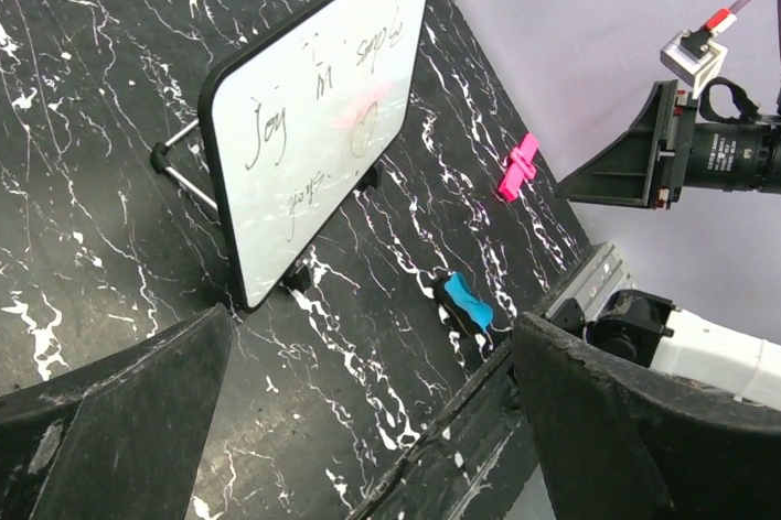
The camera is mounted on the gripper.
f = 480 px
left/right shift for the writing at pixel [274, 126] - left by 0.059 meters
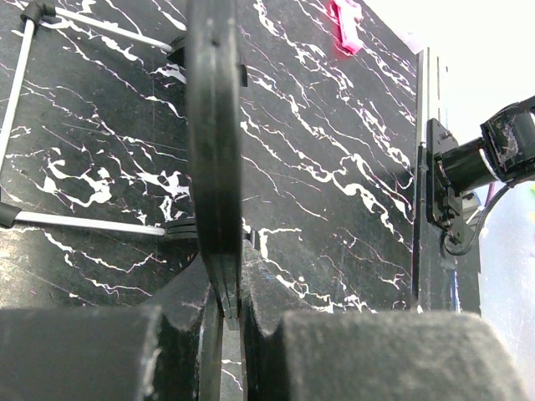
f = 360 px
left/right shift for the small eraser at pixel [349, 38] - right by 0.152 meters
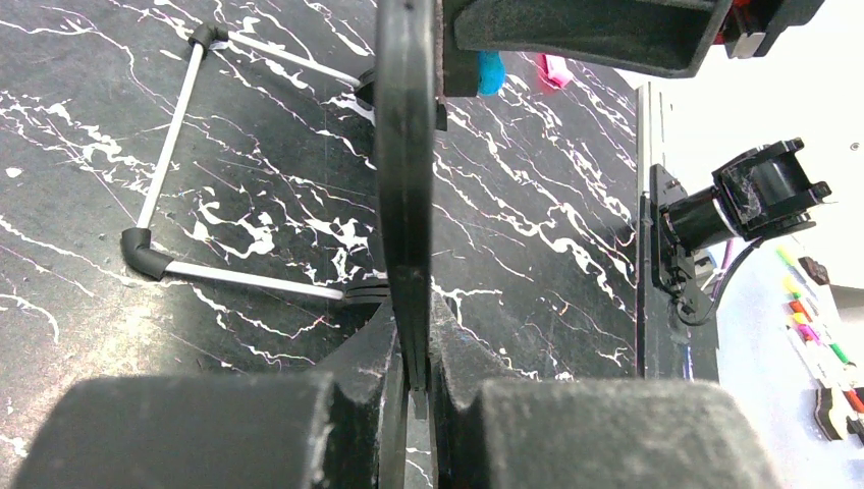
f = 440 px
left/right shift for the blue eraser at pixel [493, 71] - right by 0.028 meters
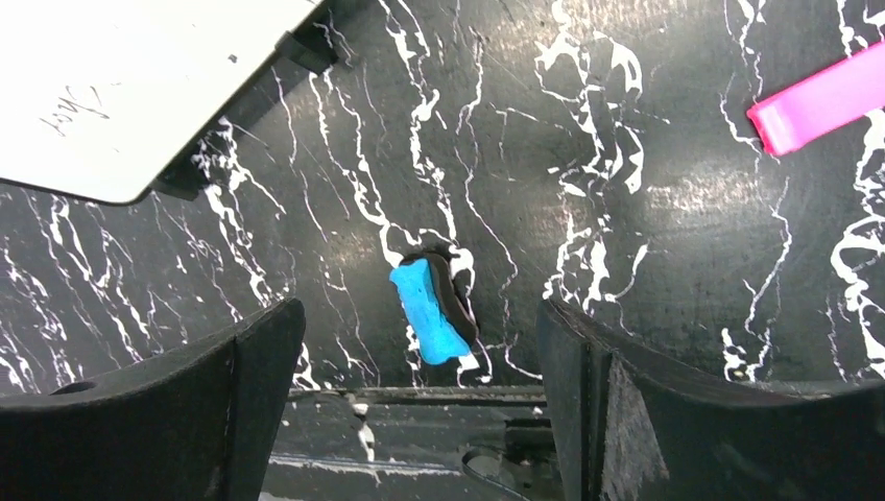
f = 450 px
left/right shift for the blue eraser at pixel [444, 344] - right by 0.010 meters
